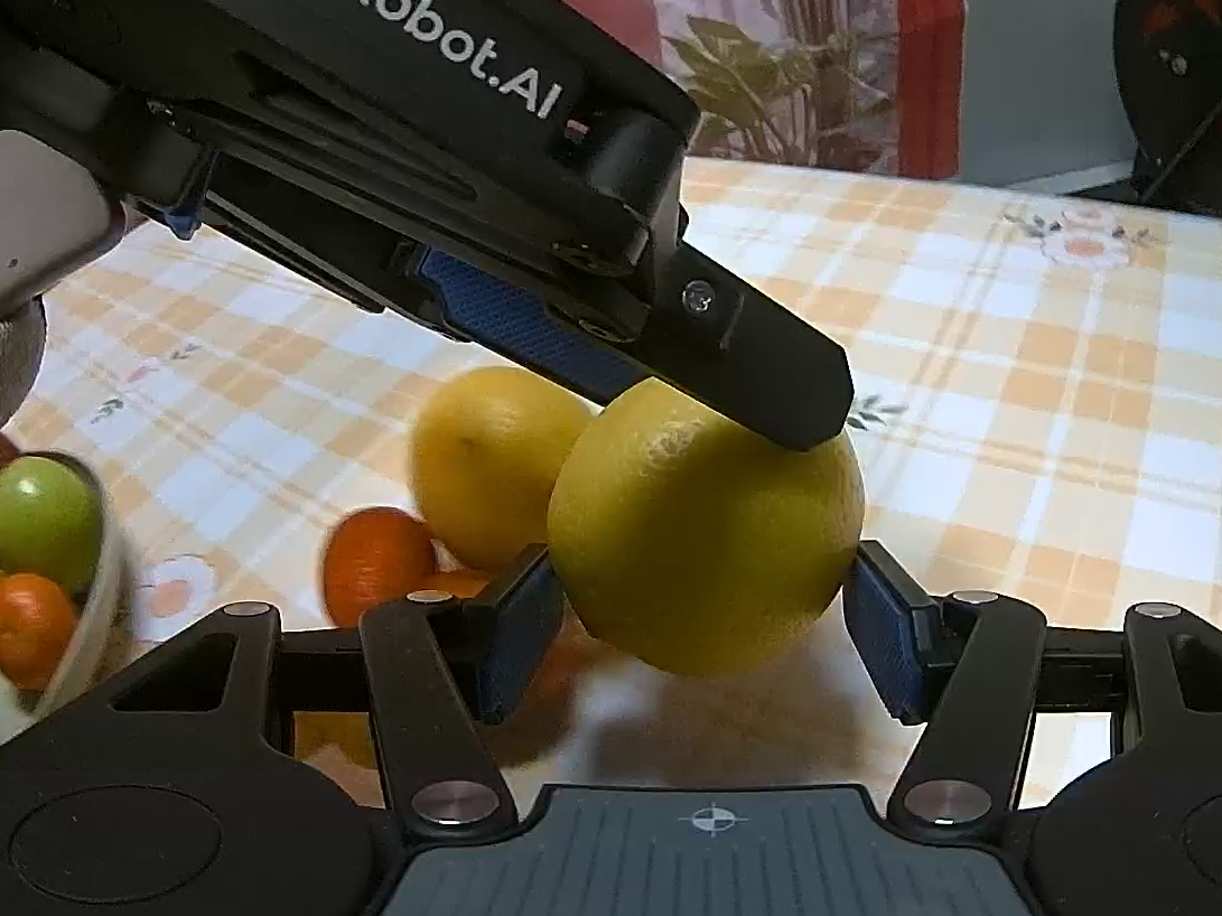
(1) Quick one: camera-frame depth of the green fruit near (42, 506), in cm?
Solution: 20.5 centimeters.
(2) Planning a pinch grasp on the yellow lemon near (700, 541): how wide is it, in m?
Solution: 0.048 meters.
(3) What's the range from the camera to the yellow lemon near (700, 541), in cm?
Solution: 12.0 centimeters.
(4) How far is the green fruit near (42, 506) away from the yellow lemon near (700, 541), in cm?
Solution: 23.3 centimeters.
